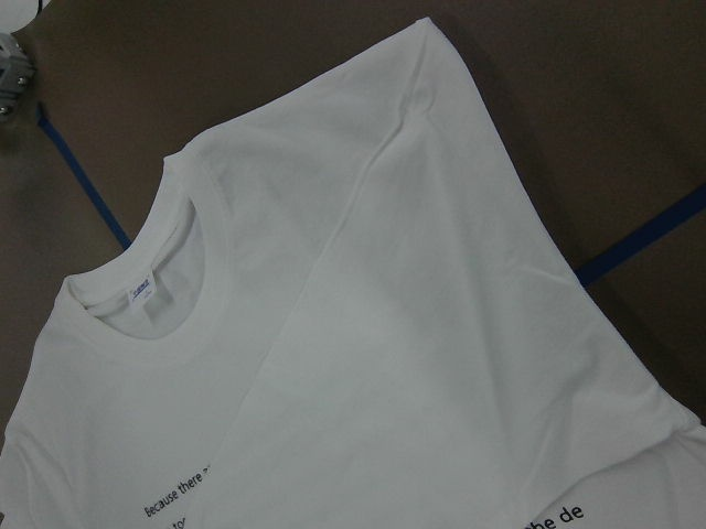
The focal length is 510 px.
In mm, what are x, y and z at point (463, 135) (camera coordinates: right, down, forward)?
(61, -71, 283)

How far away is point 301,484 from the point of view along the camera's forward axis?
1.183ft

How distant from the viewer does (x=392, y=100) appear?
0.979 feet

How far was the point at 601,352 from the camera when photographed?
267 millimetres

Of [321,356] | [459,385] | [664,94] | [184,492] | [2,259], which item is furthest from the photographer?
[2,259]

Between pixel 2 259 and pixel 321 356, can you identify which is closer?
pixel 321 356

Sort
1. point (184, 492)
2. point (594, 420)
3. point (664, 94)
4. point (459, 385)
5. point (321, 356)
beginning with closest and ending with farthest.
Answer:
point (664, 94), point (594, 420), point (459, 385), point (321, 356), point (184, 492)

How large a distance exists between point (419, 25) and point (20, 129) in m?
0.354

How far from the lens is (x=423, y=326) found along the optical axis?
308 mm

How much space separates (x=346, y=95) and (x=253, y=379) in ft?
0.678

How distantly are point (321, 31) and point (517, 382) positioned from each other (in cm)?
24.1

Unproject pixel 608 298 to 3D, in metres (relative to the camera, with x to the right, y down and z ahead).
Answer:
(0.134, 0.019, 0.270)

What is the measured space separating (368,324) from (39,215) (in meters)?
0.314

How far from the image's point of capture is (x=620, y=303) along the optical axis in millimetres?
268

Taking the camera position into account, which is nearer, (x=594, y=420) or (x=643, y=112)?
(x=643, y=112)

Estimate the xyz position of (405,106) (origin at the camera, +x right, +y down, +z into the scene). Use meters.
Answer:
(0.030, -0.091, 0.295)

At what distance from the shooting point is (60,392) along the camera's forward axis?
45.6cm

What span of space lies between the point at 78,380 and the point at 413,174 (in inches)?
13.62

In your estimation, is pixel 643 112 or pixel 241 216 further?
pixel 241 216

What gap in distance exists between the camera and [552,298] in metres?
0.274

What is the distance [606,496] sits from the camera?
0.918 ft

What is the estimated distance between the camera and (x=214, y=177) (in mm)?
356

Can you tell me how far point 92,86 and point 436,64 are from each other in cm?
27.4
